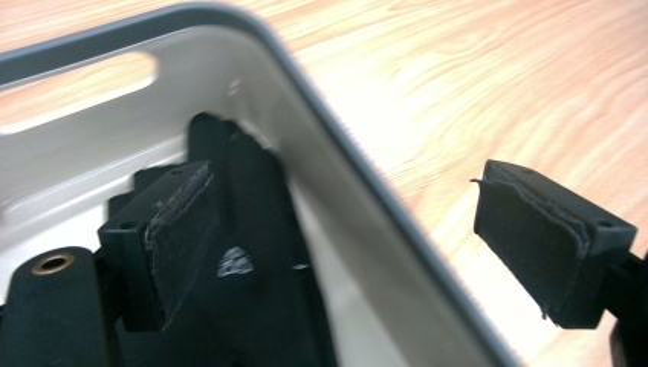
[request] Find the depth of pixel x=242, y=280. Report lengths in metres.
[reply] 0.193 metres
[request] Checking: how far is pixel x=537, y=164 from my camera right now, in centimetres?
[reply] 26.1 centimetres
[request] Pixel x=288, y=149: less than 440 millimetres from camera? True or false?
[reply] true
